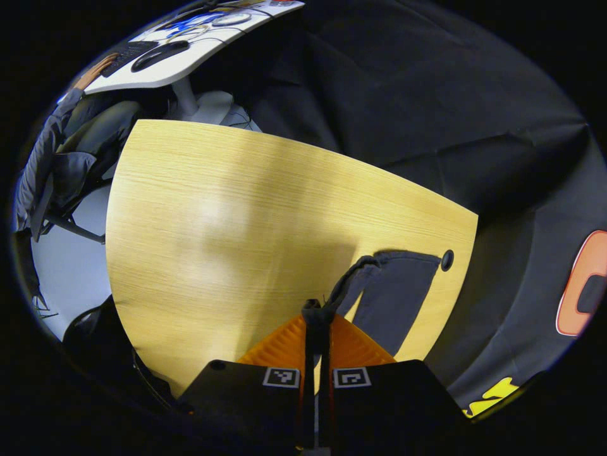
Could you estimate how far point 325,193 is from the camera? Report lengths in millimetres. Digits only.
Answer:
276
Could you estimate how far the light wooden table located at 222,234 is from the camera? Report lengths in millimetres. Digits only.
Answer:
243
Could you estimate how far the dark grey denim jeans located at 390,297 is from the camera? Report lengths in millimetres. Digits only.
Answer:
329
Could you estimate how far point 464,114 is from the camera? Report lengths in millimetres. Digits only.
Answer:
312
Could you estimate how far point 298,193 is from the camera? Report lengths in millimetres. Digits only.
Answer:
265
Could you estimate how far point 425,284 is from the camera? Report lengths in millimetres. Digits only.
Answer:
354
